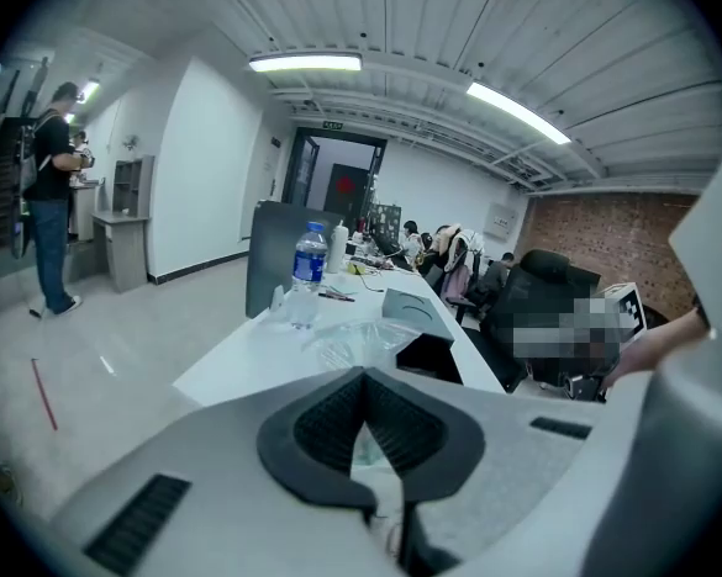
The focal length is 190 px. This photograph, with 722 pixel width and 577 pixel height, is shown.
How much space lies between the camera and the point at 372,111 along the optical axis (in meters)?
2.352

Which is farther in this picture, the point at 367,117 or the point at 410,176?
the point at 410,176

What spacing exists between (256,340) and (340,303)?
281 mm

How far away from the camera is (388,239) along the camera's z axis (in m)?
1.352

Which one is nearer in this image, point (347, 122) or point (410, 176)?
point (347, 122)

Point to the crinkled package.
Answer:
(358, 333)

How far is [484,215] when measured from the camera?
3.503 metres

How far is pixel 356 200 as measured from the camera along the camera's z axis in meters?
3.906

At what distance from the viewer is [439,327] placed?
16.56 inches

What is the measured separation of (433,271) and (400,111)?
8.187ft

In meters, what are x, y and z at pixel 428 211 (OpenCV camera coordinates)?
(1.442, -1.639, 3.623)

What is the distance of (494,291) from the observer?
271.1cm

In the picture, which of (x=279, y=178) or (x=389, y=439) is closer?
(x=389, y=439)

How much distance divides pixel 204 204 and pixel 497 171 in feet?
16.479

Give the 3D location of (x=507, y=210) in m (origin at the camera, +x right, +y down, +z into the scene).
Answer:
(3.373, -1.783, 3.386)

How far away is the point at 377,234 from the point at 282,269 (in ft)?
3.757

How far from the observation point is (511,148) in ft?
6.531

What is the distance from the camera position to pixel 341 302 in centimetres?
57.5
